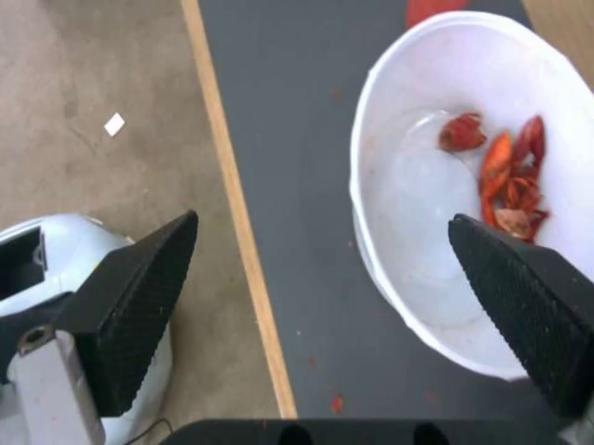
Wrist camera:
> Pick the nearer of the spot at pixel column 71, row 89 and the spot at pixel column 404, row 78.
the spot at pixel column 404, row 78
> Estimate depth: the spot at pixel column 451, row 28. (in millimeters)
274 millimetres
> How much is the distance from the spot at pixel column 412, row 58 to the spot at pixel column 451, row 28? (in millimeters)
38 millimetres
